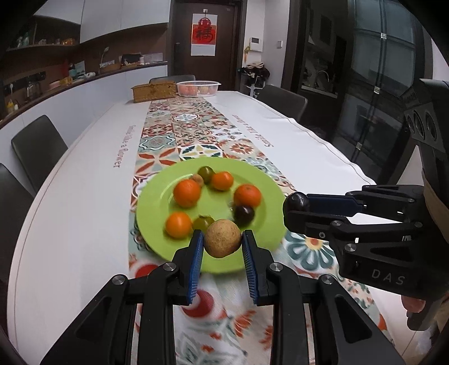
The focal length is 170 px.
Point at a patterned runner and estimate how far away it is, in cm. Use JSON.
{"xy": [222, 328], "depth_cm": 13.3}
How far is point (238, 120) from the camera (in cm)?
57.2
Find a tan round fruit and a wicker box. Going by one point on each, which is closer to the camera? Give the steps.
Tan round fruit: pixel (223, 236), depth: about 11.0 cm
Wicker box: pixel (164, 90), depth: about 81.7 cm
Comparison: 11.0 < 81.7
Closer to the camera: tan round fruit
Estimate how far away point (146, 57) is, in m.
1.403
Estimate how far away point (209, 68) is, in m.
1.929
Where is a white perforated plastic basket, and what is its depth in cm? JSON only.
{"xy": [190, 89], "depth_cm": 82.7}
